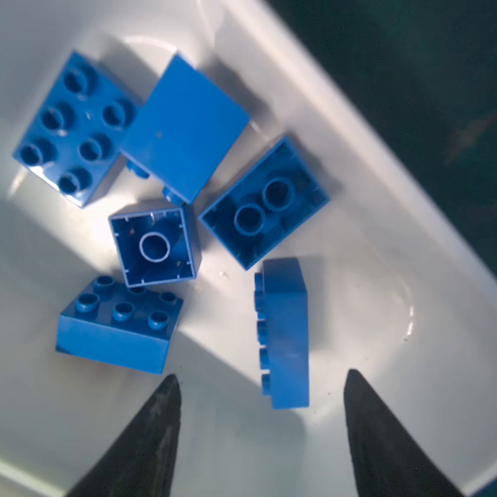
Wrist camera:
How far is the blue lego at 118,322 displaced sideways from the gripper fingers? Probably 0.06 m left.
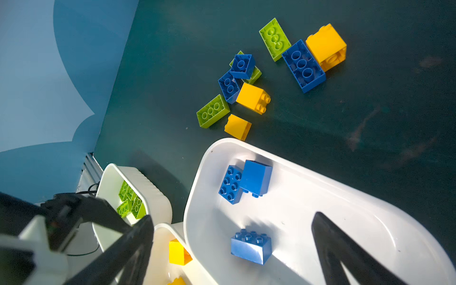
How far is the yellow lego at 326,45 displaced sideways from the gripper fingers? Probably 0.12 m right.
